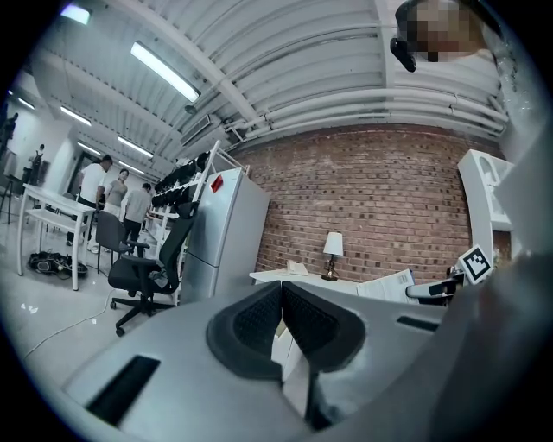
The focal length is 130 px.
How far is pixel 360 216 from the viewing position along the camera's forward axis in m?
1.060

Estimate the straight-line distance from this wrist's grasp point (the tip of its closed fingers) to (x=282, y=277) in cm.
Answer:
77.9

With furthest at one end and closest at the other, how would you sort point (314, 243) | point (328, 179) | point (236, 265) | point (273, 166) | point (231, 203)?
point (273, 166) > point (328, 179) > point (314, 243) > point (236, 265) > point (231, 203)

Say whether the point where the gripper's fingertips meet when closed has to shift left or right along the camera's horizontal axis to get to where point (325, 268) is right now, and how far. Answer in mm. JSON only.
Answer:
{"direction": "right", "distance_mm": 416}

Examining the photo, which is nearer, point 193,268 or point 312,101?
point 193,268

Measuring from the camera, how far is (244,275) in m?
1.213

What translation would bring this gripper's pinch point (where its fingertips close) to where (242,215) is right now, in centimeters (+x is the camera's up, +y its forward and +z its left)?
(8.2, 102.6, 32.5)

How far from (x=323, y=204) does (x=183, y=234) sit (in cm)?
127.1

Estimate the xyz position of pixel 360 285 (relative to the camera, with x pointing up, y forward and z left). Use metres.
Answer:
(-0.170, 0.277, -0.210)

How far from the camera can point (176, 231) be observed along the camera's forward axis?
997 millimetres

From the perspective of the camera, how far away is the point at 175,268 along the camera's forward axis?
2.975 feet

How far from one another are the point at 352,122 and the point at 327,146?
1.736ft

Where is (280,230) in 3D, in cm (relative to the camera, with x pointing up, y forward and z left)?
(-13.4, 140.4, -2.6)

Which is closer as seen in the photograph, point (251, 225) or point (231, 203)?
point (231, 203)

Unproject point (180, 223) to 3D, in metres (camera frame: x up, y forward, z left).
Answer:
(-0.044, 1.069, 0.928)

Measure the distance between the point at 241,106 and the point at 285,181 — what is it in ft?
4.304

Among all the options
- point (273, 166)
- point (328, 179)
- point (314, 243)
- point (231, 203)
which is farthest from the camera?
point (273, 166)

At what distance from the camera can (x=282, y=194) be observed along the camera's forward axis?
1.516m

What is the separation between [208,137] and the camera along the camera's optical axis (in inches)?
80.15

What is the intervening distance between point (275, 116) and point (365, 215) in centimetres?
158.9

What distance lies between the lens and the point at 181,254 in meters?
1.100

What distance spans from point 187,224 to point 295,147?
157.4 cm

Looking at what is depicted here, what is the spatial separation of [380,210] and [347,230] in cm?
35.3

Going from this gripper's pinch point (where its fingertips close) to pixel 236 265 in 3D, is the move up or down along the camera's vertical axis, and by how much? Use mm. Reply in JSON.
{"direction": "down", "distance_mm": 370}

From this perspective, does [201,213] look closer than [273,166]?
Yes

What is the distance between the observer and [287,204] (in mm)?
1457

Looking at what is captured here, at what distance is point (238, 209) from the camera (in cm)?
109.1
